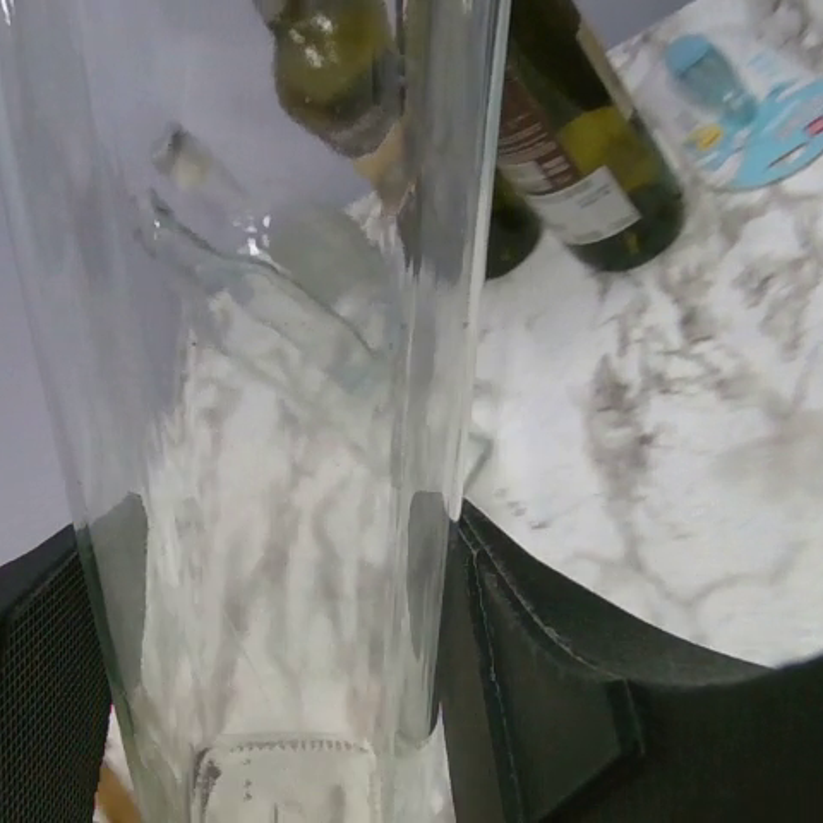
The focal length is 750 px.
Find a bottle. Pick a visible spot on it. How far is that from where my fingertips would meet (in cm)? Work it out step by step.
Where the fingertips would meet: pixel (282, 514), depth ≈ 14.9 cm
Bottle: pixel (582, 162), depth ≈ 39.6 cm
Ahead = object depth − fingertip depth = 39.6 − 14.9 = 24.7 cm
Right of the fingertips ≈ 14.8 cm
Down from the fingertips ≈ -15.7 cm
Total distance = √(ahead² + right² + down²) = √(24.7² + 14.8² + (-15.7)²) = 32.8 cm
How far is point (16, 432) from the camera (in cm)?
72.7
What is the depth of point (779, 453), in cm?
34.1
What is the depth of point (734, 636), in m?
0.316
